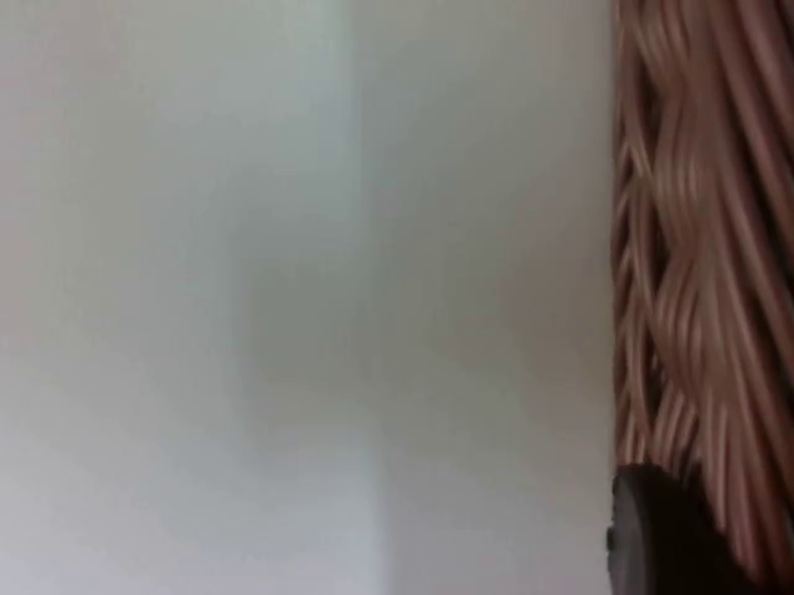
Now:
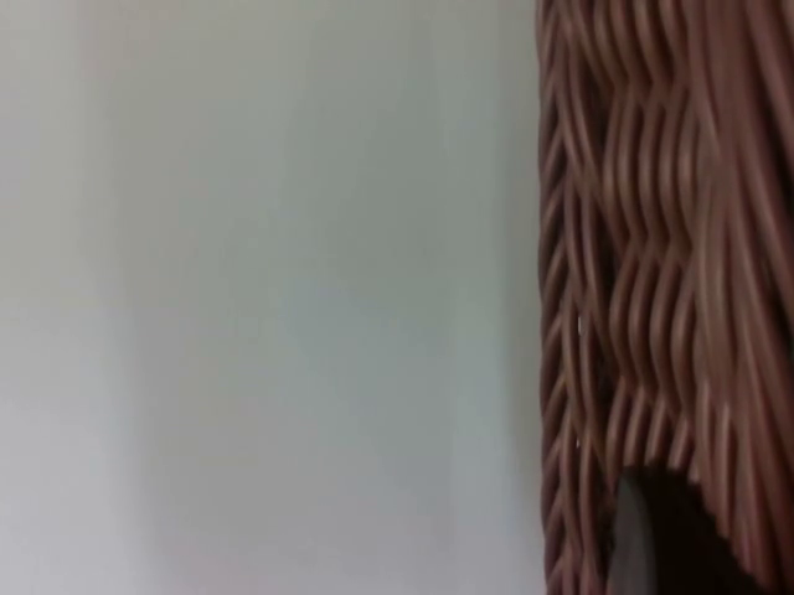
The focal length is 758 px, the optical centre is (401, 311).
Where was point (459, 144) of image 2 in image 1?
out of view
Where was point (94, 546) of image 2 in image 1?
out of view
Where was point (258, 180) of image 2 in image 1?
out of view
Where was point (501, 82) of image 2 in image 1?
out of view
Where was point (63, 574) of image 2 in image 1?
out of view
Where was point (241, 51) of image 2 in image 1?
[533, 498]
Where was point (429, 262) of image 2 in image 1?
out of view
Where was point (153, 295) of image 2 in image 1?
out of view
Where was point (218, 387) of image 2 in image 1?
out of view
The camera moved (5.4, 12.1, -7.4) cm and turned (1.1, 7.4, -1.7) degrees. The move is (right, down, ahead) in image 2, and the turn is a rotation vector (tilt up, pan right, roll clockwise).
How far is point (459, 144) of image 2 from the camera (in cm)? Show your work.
Same point in image 1: out of view, so can't triangulate
Depth ≈ 26.2 cm
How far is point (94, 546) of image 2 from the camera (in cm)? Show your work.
Same point in image 1: out of view, so can't triangulate
Depth ≈ 23.1 cm
